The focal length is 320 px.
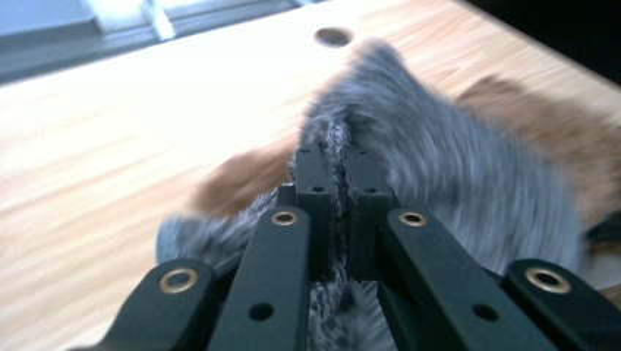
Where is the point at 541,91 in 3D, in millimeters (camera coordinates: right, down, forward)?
(277, -102, 379)

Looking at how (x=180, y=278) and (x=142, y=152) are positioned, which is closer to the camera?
(x=180, y=278)

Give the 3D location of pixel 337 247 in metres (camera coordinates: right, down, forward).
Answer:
(0.008, 0.022, 0.096)

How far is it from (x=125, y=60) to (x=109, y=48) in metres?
1.297

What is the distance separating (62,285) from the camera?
0.213 meters

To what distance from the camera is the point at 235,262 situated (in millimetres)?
74

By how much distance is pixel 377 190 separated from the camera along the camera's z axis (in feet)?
0.280

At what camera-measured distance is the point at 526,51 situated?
1.412 feet

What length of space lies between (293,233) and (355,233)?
23 mm

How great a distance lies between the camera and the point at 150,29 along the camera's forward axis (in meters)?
1.487

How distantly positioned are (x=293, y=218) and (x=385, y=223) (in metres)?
0.022

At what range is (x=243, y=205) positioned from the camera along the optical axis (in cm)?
25.9

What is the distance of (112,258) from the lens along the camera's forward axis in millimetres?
226

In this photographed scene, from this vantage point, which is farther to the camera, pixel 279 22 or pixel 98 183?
pixel 279 22

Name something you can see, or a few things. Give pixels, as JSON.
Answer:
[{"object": "grey knit", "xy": [441, 167]}]

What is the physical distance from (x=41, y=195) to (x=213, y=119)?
15.2 centimetres

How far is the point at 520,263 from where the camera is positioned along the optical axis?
64 mm

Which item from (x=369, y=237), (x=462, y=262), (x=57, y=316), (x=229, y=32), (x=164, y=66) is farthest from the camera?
(x=229, y=32)
